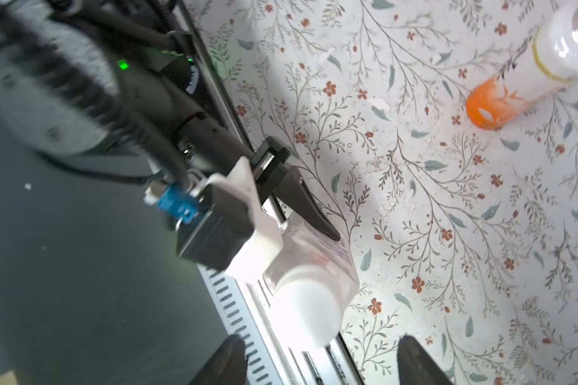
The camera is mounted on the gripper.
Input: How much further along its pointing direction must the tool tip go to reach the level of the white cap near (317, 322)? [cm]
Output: 6.0 cm
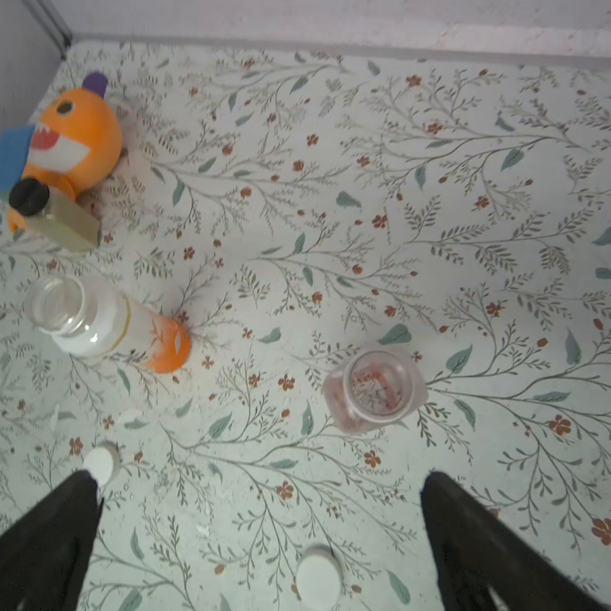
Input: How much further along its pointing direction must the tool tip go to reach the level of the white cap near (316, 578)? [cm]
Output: 10.3 cm
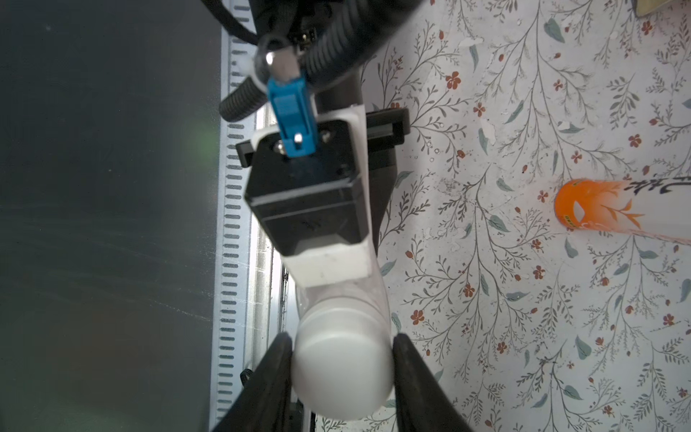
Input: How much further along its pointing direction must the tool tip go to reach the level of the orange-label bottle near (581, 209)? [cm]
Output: 18.8 cm
